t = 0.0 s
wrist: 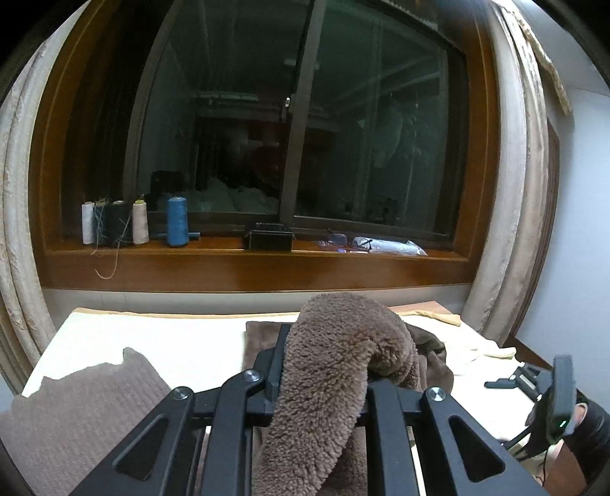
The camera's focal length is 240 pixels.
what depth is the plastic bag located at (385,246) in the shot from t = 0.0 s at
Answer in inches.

29.0

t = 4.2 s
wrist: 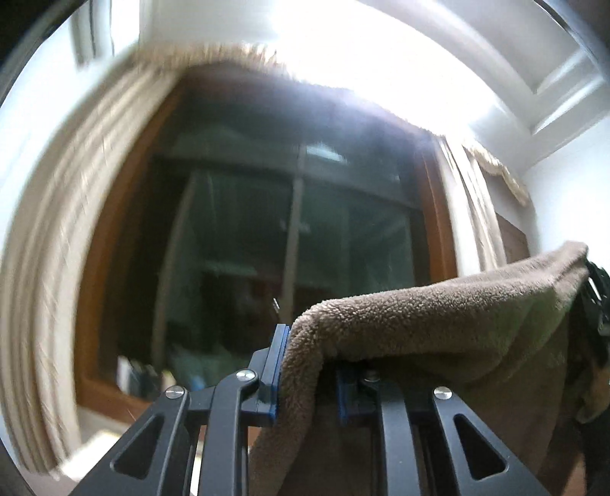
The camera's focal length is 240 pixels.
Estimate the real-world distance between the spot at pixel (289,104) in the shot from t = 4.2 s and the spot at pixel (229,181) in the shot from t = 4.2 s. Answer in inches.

25.4

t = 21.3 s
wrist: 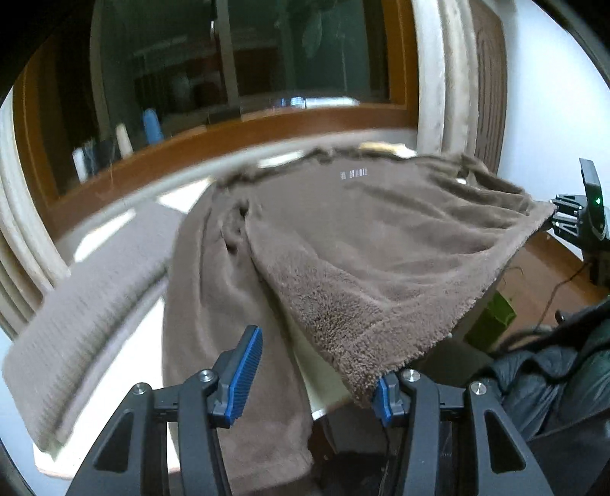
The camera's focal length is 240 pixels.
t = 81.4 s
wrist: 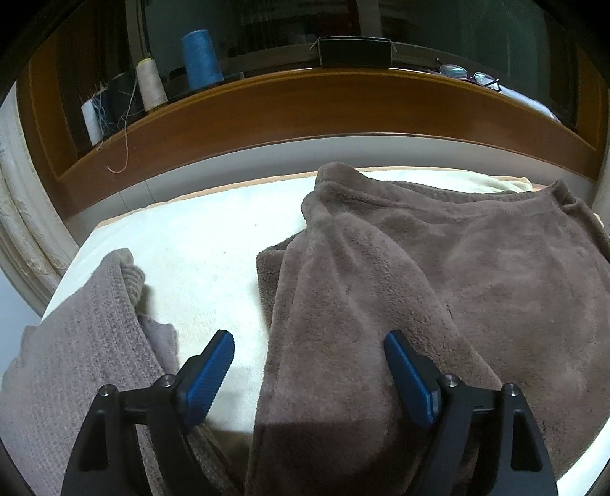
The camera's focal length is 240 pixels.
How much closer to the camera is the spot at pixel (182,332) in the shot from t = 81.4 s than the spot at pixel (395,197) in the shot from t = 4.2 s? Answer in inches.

40.7

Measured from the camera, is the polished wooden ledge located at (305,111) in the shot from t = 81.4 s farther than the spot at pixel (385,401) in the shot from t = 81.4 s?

yep

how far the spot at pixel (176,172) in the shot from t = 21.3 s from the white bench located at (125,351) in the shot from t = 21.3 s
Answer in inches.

23.6

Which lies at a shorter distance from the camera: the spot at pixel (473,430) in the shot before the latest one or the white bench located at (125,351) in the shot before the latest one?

spot at pixel (473,430) in the shot before the latest one

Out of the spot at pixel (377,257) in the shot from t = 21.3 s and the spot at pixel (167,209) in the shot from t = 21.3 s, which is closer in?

spot at pixel (377,257) in the shot from t = 21.3 s

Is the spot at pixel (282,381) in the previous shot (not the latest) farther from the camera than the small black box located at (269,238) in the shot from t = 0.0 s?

nope

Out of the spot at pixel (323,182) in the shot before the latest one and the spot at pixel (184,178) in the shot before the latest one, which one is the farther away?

spot at pixel (184,178) in the shot before the latest one

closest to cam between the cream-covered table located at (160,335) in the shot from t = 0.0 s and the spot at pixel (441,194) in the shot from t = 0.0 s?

cream-covered table located at (160,335) in the shot from t = 0.0 s

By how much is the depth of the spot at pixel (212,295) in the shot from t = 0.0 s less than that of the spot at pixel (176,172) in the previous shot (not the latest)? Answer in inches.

3.7

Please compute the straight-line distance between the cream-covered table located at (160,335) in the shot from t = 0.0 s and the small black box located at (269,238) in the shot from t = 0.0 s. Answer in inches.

14.4

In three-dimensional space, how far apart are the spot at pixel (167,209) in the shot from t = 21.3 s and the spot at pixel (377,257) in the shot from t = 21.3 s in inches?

15.9

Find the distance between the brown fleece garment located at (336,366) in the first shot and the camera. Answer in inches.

2.7

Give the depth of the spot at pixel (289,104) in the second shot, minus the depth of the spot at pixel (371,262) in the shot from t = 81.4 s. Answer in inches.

42.4

